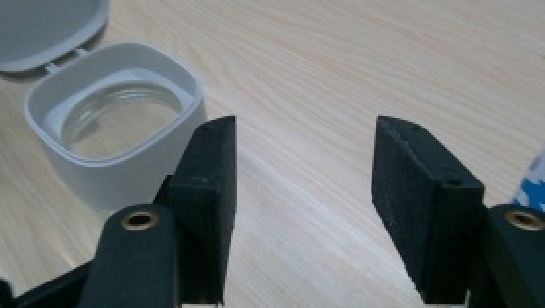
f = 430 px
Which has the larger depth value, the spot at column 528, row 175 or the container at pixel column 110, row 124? the container at pixel column 110, row 124
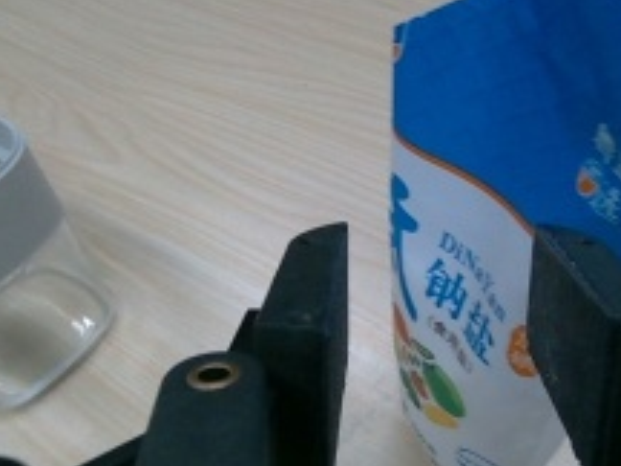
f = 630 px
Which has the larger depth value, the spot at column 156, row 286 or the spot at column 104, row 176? the spot at column 104, row 176
